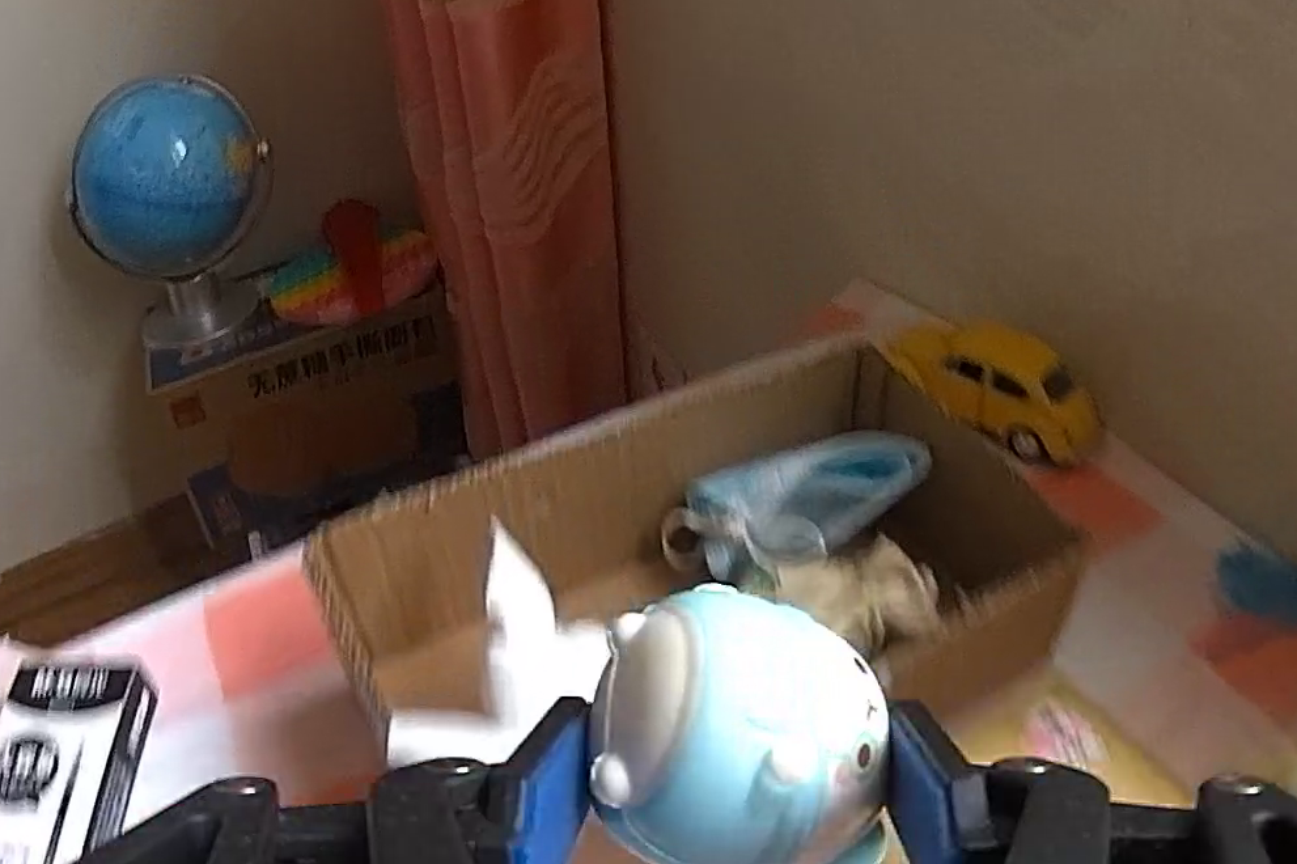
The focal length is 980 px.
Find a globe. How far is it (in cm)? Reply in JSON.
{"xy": [166, 174], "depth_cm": 76.1}
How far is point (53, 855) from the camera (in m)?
0.253
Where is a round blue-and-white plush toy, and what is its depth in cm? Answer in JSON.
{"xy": [741, 723], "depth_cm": 12.5}
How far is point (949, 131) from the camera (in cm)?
47.6
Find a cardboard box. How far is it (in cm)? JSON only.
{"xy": [291, 422], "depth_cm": 92.6}
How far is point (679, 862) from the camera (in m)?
0.128
